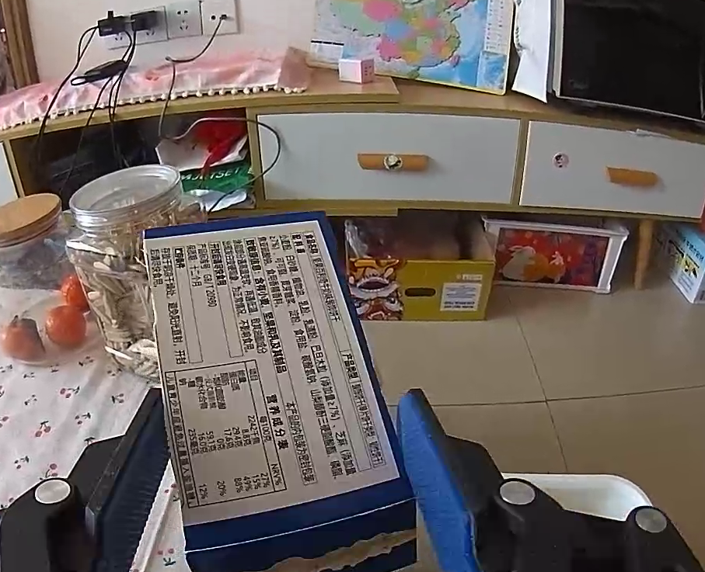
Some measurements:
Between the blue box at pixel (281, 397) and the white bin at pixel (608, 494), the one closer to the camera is the blue box.
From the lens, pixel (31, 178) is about 86 cm away.
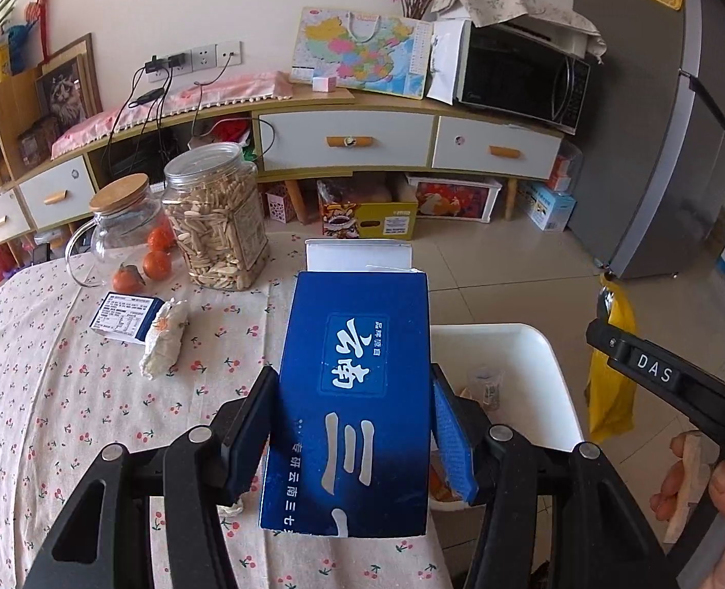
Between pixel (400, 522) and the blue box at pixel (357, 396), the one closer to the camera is pixel (400, 522).
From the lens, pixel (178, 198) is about 26 cm away.
